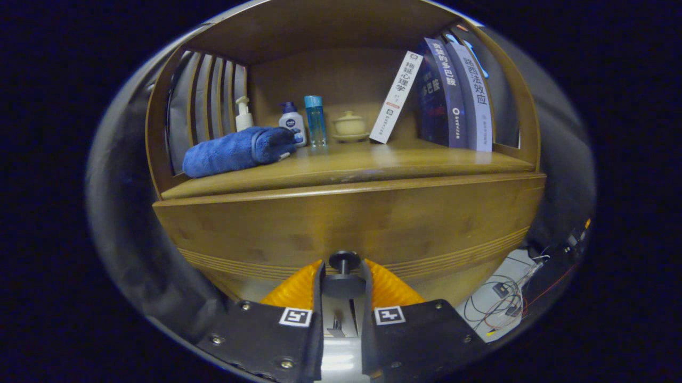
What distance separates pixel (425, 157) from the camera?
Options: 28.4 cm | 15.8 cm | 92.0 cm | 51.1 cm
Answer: 15.8 cm
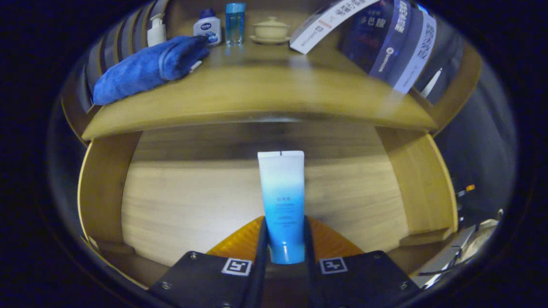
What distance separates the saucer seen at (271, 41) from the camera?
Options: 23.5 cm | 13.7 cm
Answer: 23.5 cm
